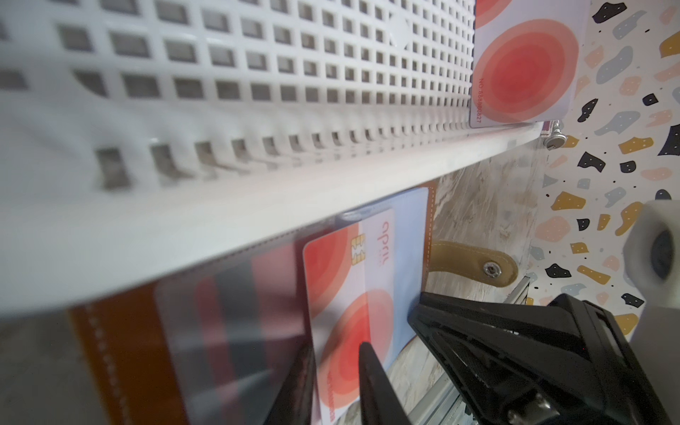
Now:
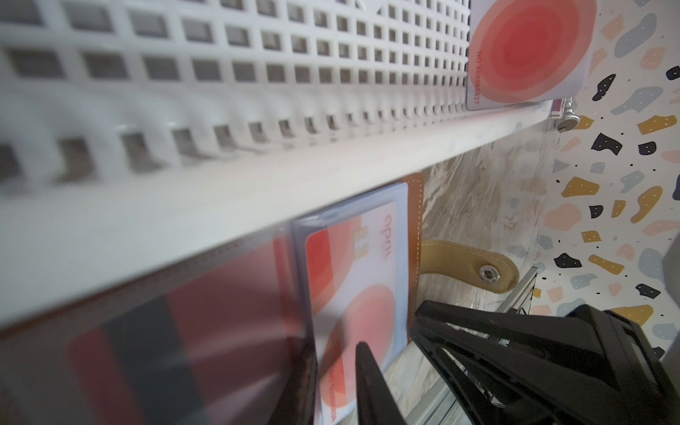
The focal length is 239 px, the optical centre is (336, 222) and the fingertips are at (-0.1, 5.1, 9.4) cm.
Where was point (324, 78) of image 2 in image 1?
[331, 98]
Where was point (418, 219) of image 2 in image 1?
[430, 221]
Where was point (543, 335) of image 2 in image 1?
[528, 321]
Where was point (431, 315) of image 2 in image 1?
[429, 304]
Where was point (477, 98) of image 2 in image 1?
[479, 117]
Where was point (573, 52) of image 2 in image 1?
[560, 81]
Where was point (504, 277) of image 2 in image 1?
[505, 272]
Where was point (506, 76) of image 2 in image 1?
[504, 100]
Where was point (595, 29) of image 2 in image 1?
[578, 61]
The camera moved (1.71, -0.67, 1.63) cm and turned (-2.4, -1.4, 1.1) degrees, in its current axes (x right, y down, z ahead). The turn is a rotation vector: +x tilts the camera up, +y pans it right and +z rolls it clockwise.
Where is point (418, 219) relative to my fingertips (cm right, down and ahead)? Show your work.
Same point in image 1: (430, 221)
Lens distortion: small
With the camera's turn undone = (430, 221) rotated by (2.4, 1.4, -1.1) degrees = (437, 209)
Parallax in x = 437 - 418 = 19 px
Pixels from centre = 437 - 336 = 101 px
Depth = (focal length * move right - pixels from centre * move ahead) / parallax = (239 * 1.71 - 101 * 1.63) / 19 = (408.69 - 164.63) / 19 = 244.06 / 19 = 12.8 cm
Right of the camera = (x - centre x) * depth / focal length = (418 - 336) * 12.8 / 239 = 4.4 cm
Down from the camera = (y - centre y) * depth / focal length = (219 - 222) * 12.8 / 239 = -0.2 cm
From the fingertips = (right, down, depth) - fingertips = (4.4, -0.2, 12.8) - (-0.1, 5.1, 9.4) = (4.5, -5.3, 3.4) cm
Between the fingers? no
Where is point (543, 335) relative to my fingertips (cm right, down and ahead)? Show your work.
Same point in image 1: (528, 321)
Lens distortion: small
With the camera's turn undone = (528, 321) rotated by (2.4, 1.4, -1.1) degrees = (536, 308)
Parallax in y = 308 - 335 = -27 px
Pixels from centre = 308 - 222 = 86 px
Depth = (focal length * move down - pixels from centre * move ahead) / parallax = (239 * (-0.67) - 86 * 1.63) / (-27) = (-160.13 - 140.18) / (-27) = -300.31 / (-27) = 11.1 cm
Right of the camera ~ 9.7 cm
Down from the camera ~ 4.9 cm
From the fingertips = (right, down, depth) - fingertips = (9.7, 4.9, 11.1) - (-0.1, 5.1, 9.4) = (9.8, -0.2, 1.7) cm
Between the fingers? no
